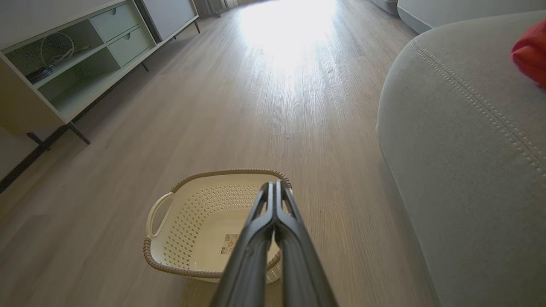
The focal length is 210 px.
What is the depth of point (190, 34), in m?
2.340
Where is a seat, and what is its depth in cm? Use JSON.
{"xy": [460, 140], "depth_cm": 26.1}
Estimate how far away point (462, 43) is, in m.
0.306
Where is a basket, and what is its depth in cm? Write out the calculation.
Pixel: (162, 238)
Endpoints: (164, 271), (243, 169)
Apparent span = sqrt((243 - 164)**2 + (271 - 169)**2) = 129 px
Real span ~ 24.9 cm
Distance from the camera = focal length * real span / apparent span = 210 * 24.9 / 129 = 40.5 cm
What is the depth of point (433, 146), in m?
0.317
